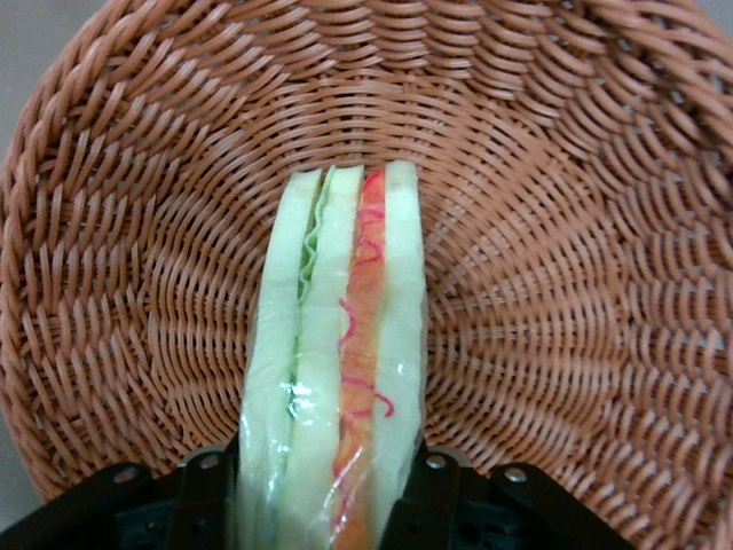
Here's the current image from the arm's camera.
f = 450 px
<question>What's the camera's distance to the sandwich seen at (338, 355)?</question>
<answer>Around 12.2 centimeters</answer>
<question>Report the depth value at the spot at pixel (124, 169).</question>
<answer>Around 17.8 centimeters</answer>
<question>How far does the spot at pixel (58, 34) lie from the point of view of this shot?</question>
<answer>Around 19.7 centimeters</answer>
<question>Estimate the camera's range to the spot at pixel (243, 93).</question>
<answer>Around 17.8 centimeters</answer>
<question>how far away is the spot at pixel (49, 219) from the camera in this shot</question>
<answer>Around 17.1 centimeters</answer>
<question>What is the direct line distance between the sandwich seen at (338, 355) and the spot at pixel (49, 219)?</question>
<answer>Around 13.3 centimeters</answer>
